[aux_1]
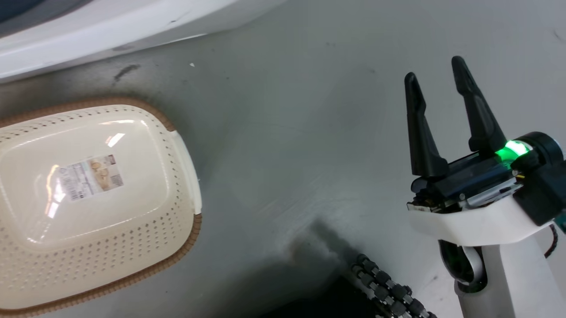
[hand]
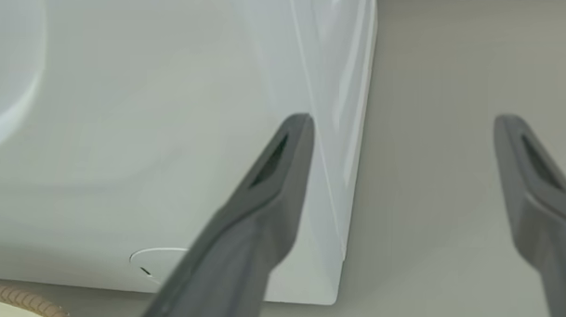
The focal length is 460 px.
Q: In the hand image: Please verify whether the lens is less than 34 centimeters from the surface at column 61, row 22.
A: Yes
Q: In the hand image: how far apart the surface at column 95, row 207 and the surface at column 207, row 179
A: Roughly 10.3 centimeters
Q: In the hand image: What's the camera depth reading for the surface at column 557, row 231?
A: Roughly 7.4 centimeters
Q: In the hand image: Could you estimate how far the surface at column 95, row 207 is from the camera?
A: Roughly 37.0 centimeters
